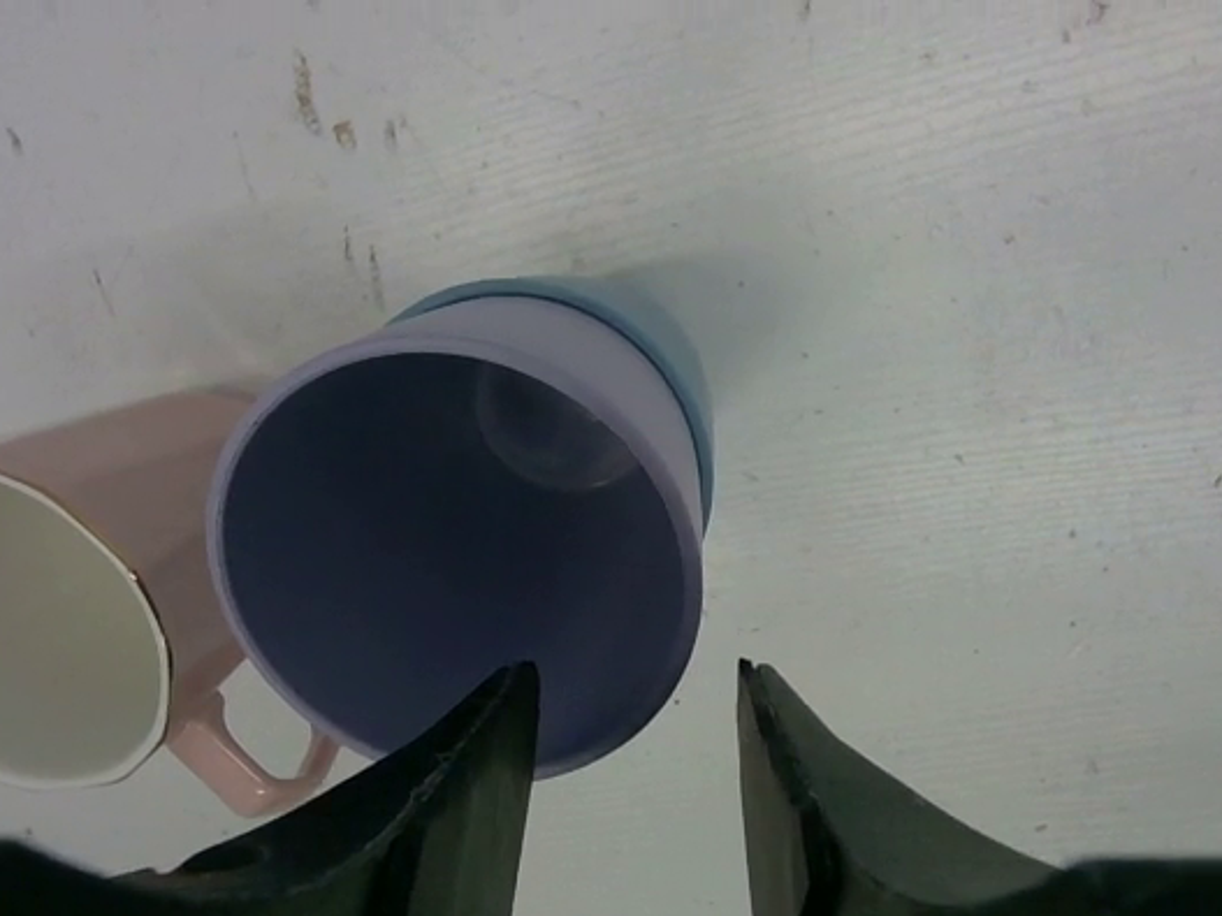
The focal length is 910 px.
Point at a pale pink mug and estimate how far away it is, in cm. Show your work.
Location: (79, 650)
Endpoints: (53, 428), (136, 768)
Apparent span = sqrt((136 - 53)^2 + (768 - 428)^2) = 350 px
True span: about 8.3 cm
Distance from the camera = focal length * true span / apparent span = 910 * 8.3 / 350 = 21.6 cm
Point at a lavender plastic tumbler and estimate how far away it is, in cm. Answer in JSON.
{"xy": [462, 497], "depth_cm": 22.5}
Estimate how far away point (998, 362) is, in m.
0.26
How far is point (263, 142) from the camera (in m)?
0.26
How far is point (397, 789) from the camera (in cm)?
9.0
